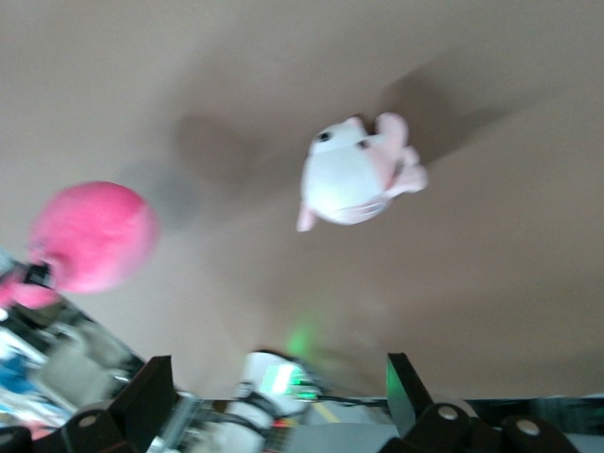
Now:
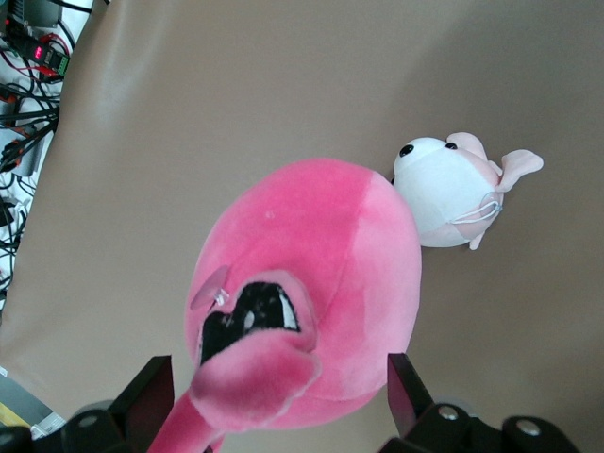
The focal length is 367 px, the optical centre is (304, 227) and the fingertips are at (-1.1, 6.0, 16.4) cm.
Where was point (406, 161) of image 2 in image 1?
[320, 148]
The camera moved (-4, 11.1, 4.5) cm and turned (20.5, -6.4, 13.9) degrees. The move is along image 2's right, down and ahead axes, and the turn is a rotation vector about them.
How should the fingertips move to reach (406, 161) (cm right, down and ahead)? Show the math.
Match in image 1: (320, 148)
Lens distortion: small
Without the rotation = (320, 148) rotated by (-20.5, 6.4, -13.9) degrees = (357, 273)
Parallax in y = 273 - 161 = 112 px
Pixels from centre = 273 - 227 = 46 px
Depth = (focal length · move down - pixels from centre · move ahead) / parallax = (367 · 11.1 - 46 · 4.5) / 112 = (4073.7 - 207) / 112 = 3866.7 / 112 = 34.5 cm
Right of the camera = (x - centre x) · depth / focal length = (406 - 304) · 34.5 / 367 = 9.6 cm
Down from the camera = (y - centre y) · depth / focal length = (161 - 227) · 34.5 / 367 = -6.2 cm
From the fingertips = (right, down, depth) - fingertips = (9.6, -6.2, 34.5) - (-1.1, 6.0, 16.4) = (10.7, -12.2, 18.1) cm
Between the fingers? no
